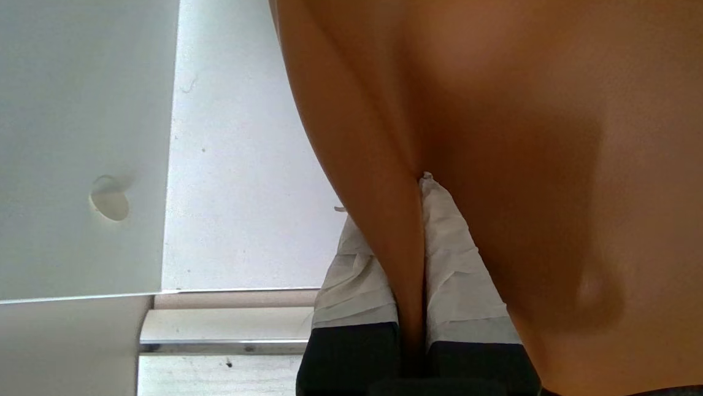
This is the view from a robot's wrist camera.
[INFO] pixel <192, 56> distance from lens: 23 centimetres.
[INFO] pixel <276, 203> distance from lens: 23 centimetres.
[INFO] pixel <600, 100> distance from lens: 17 centimetres.
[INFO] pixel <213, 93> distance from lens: 23 centimetres.
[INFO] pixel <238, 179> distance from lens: 24 centimetres.
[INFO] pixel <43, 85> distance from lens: 14 centimetres.
